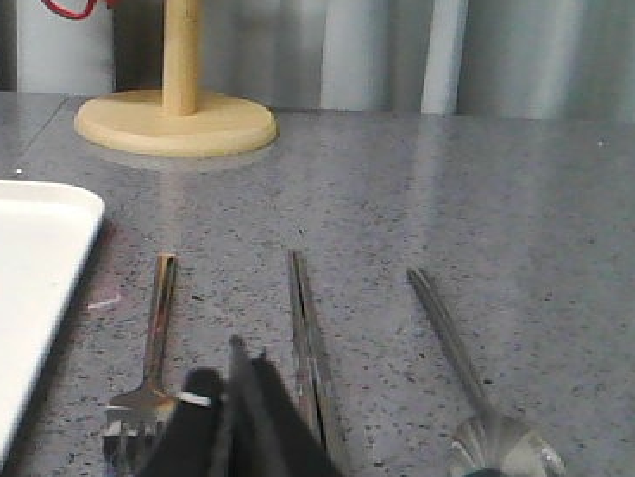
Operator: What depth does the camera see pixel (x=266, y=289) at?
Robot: 39 cm
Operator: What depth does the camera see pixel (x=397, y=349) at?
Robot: 35 cm
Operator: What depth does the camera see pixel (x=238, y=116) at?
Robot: 62 cm
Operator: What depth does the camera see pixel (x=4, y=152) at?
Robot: 53 cm
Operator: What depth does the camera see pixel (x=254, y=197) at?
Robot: 50 cm
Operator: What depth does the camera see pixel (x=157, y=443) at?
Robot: 9 cm
